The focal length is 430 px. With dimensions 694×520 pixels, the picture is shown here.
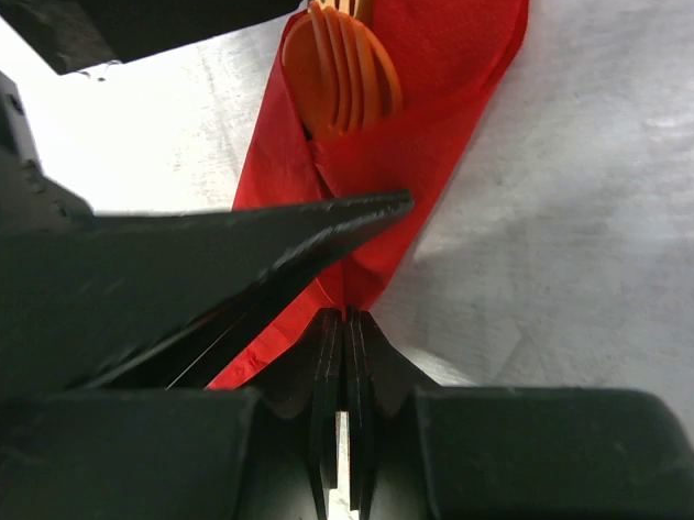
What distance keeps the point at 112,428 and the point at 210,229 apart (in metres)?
0.04

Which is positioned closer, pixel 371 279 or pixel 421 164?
pixel 421 164

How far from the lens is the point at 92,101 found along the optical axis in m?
0.28

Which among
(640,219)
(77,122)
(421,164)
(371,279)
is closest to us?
(640,219)

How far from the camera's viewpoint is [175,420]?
0.104 feet

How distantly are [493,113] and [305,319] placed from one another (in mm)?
85

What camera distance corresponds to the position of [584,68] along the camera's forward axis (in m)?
0.09

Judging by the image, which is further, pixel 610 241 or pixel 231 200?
pixel 231 200

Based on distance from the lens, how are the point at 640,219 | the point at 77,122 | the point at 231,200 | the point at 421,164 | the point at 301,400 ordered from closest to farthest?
the point at 301,400 < the point at 640,219 < the point at 421,164 < the point at 231,200 < the point at 77,122

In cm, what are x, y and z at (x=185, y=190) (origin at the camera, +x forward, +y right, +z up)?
(23.0, -8.6, 3.7)

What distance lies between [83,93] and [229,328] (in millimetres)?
272

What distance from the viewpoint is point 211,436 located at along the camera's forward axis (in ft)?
0.10

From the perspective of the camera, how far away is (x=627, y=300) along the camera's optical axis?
99mm

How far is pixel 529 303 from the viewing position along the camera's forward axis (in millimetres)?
116

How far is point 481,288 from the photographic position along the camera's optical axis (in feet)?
0.41

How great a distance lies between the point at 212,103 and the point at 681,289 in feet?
0.58

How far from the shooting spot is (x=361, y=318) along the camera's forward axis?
12.7cm

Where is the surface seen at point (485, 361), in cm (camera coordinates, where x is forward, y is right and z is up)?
(13.1, 4.2, -3.1)

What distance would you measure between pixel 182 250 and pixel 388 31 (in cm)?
8.3

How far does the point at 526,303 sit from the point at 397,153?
53 millimetres

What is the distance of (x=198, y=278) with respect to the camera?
63 millimetres

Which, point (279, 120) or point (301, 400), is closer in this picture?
point (301, 400)

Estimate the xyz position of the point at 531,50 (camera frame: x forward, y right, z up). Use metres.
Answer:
(0.097, 0.042, 0.047)
